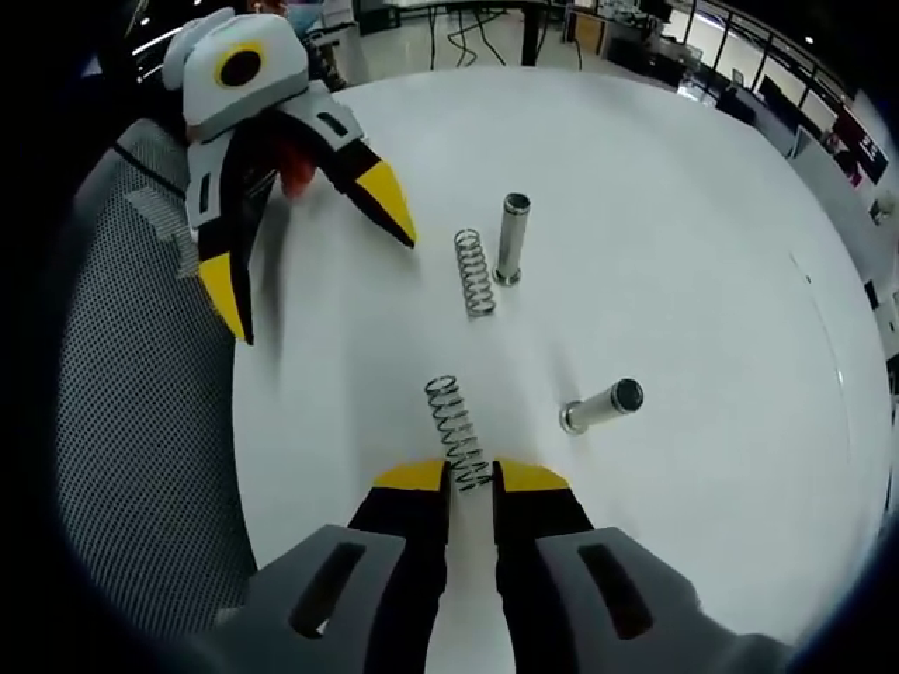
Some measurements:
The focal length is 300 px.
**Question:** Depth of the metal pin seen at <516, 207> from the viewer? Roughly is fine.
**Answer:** Around 12 cm

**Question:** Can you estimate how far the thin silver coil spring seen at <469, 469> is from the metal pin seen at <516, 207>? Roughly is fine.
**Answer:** Around 12 cm

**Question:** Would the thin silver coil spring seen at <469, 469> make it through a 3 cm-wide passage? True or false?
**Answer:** True

